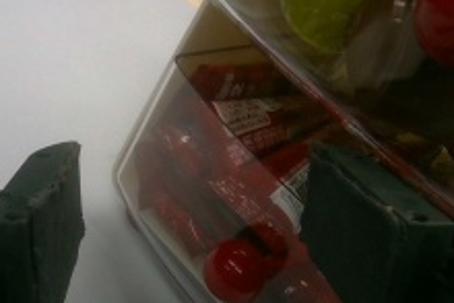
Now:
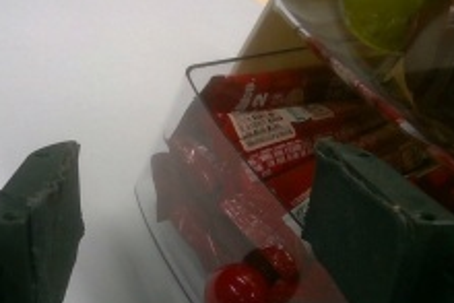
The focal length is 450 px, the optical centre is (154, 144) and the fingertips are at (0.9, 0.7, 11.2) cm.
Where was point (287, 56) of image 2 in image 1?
[233, 54]
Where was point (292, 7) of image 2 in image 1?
[232, 0]
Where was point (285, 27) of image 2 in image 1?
[226, 22]
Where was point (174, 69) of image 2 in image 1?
[109, 69]
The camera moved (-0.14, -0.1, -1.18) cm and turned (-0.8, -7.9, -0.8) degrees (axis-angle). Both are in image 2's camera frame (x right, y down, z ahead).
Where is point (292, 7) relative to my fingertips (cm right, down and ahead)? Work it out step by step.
In image 1: (232, 0)
Lens distortion: small
Corrected for the turn = (232, 0) rotated by (0.8, 7.9, 0.8) degrees = (301, -11)
Shift in y = -11 - 7 = -18 px
Pixels from centre = -11 - 144 = -155 px
Depth = (focal length · move down - pixels from centre · move ahead) / shift = (450 · (-0.1) - (-155) · (-1.18)) / (-18) = (-45 - 182.9) / (-18) = -227.9 / (-18) = 12.7 cm
Right of the camera = (x - centre x) · depth / focal length = (292 - 154) · 12.7 / 450 = 3.9 cm
Down from the camera = (y - centre y) · depth / focal length = (7 - 144) · 12.7 / 450 = -3.9 cm
From the fingertips = (right, down, depth) - fingertips = (3.9, -3.9, 12.7) - (0.9, 0.7, 11.2) = (3.0, -4.6, 1.5) cm
Between the fingers? no
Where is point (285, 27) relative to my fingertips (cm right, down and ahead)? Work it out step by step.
In image 1: (226, 22)
Lens distortion: small
Corrected for the turn = (226, 22) rotated by (0.8, 7.9, 0.8) degrees = (294, 13)
Shift in y = 13 - 27 = -14 px
Pixels from centre = 13 - 144 = -131 px
Depth = (focal length · move down - pixels from centre · move ahead) / shift = (450 · (-0.1) - (-131) · (-1.18)) / (-14) = (-45 - 154.58) / (-14) = -199.58 / (-14) = 14.3 cm
Right of the camera = (x - centre x) · depth / focal length = (285 - 154) · 14.3 / 450 = 4.2 cm
Down from the camera = (y - centre y) · depth / focal length = (27 - 144) · 14.3 / 450 = -3.7 cm
From the fingertips = (right, down, depth) - fingertips = (4.2, -3.7, 14.3) - (0.9, 0.7, 11.2) = (3.3, -4.4, 3.1) cm
Between the fingers? no
